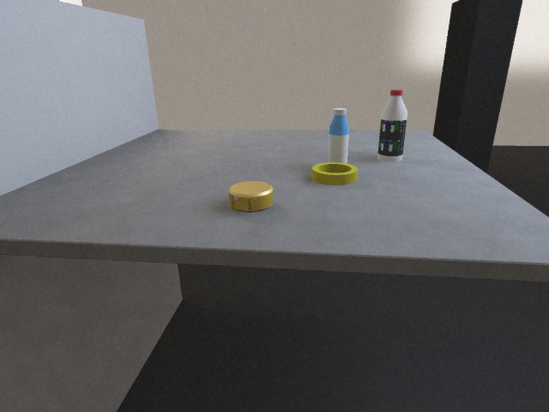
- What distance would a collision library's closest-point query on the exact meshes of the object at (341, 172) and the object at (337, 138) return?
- 1.6 cm
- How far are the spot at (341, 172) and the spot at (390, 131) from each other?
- 19.2 cm
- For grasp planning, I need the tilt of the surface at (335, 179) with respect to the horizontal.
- 89 degrees
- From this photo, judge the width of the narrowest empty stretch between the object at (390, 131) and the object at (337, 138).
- 11.9 cm
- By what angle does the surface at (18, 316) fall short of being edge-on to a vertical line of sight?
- 0 degrees
